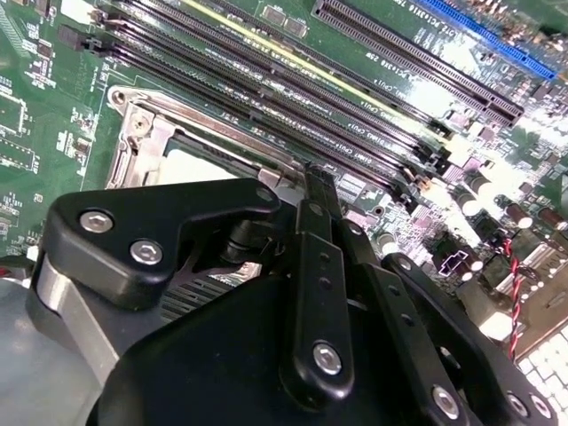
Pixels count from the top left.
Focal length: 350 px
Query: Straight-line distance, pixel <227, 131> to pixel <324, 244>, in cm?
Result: 7.6 cm.
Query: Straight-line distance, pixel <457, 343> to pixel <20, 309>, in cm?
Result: 20.4 cm.
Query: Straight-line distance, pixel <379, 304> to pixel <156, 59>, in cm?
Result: 12.2 cm.
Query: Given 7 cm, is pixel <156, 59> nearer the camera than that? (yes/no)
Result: No.
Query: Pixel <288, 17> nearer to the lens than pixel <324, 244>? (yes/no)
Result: No.
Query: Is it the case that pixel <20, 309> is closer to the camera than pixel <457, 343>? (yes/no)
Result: No.
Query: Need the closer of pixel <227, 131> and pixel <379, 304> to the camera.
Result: Pixel <379, 304>.
